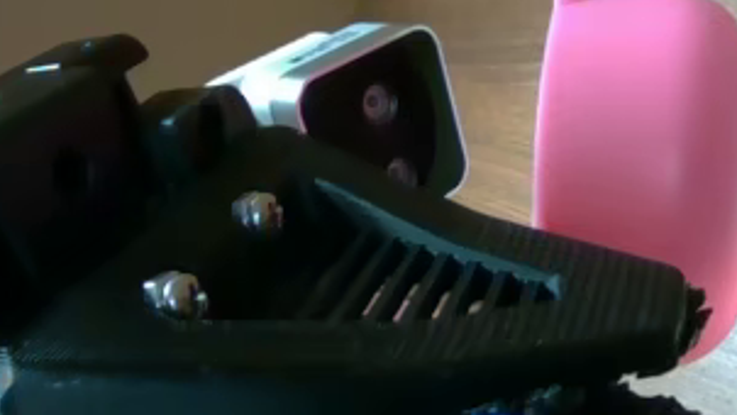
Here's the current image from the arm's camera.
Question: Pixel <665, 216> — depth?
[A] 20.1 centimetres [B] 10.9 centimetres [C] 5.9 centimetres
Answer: [B] 10.9 centimetres

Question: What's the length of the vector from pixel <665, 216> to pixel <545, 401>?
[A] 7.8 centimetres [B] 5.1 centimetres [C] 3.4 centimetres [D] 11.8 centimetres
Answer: [C] 3.4 centimetres

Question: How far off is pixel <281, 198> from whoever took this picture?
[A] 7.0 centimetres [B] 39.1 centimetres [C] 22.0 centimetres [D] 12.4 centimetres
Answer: [D] 12.4 centimetres

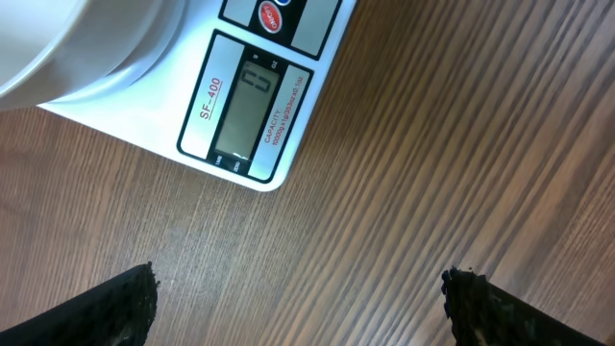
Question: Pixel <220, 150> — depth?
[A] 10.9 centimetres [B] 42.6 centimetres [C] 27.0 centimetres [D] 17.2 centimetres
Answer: [D] 17.2 centimetres

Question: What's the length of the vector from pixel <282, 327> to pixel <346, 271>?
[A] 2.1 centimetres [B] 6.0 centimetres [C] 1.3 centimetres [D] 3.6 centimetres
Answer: [B] 6.0 centimetres

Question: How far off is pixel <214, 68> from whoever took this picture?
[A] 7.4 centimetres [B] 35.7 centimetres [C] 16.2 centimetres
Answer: [C] 16.2 centimetres

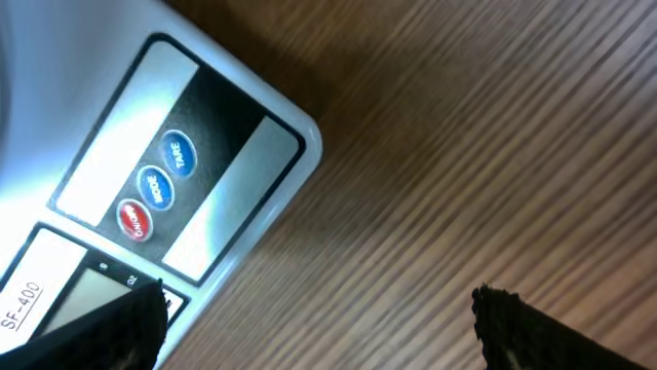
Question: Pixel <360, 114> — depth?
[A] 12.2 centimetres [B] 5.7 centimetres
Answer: [A] 12.2 centimetres

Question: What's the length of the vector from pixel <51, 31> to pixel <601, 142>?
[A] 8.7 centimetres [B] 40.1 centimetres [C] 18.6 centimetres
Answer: [C] 18.6 centimetres

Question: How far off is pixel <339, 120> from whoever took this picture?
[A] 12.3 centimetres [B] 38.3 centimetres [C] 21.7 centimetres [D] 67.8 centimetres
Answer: [A] 12.3 centimetres

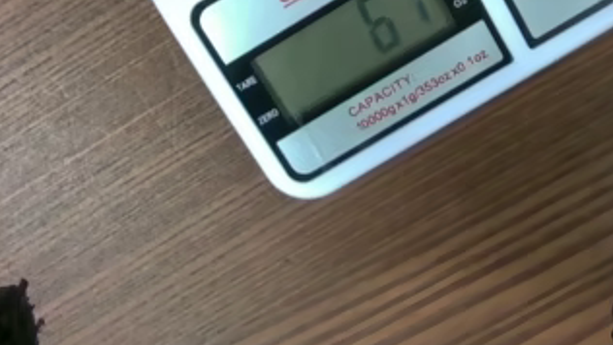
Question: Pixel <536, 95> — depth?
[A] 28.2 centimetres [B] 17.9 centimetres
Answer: [B] 17.9 centimetres

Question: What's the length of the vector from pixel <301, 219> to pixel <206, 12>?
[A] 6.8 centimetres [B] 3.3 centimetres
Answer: [A] 6.8 centimetres

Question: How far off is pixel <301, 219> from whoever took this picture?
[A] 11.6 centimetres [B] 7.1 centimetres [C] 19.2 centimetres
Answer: [C] 19.2 centimetres

